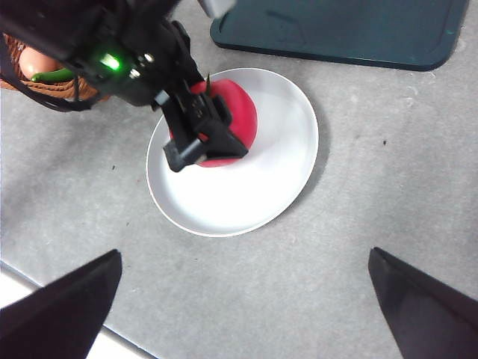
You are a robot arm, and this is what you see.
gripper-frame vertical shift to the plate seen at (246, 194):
6 cm down
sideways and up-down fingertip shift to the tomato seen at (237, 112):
1 cm to the left, 2 cm up
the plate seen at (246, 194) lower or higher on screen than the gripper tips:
higher
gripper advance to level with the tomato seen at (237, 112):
20 cm
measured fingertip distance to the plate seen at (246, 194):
21 cm
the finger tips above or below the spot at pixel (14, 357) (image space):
above
